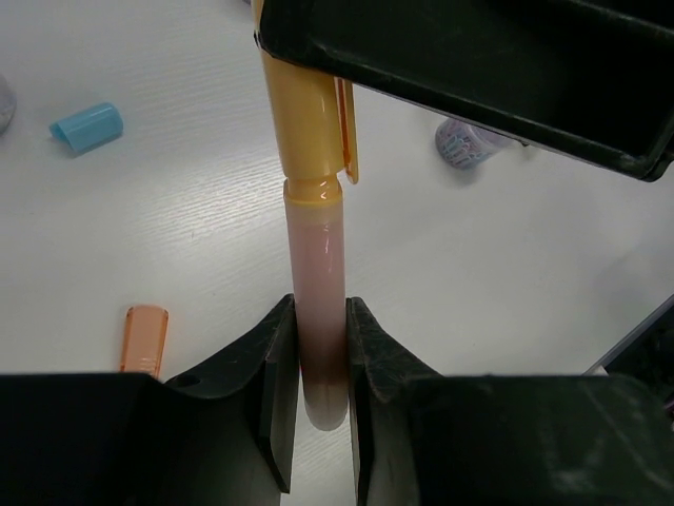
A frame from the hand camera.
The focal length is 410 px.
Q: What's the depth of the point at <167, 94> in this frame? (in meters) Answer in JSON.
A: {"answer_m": 0.328}
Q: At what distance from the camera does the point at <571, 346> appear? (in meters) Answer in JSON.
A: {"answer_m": 0.439}
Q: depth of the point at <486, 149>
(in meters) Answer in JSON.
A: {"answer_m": 0.390}
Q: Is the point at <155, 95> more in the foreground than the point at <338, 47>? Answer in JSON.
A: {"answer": false}
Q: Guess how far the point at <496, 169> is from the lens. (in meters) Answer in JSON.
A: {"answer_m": 0.451}
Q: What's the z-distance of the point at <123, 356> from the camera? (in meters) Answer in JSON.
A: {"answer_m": 0.271}
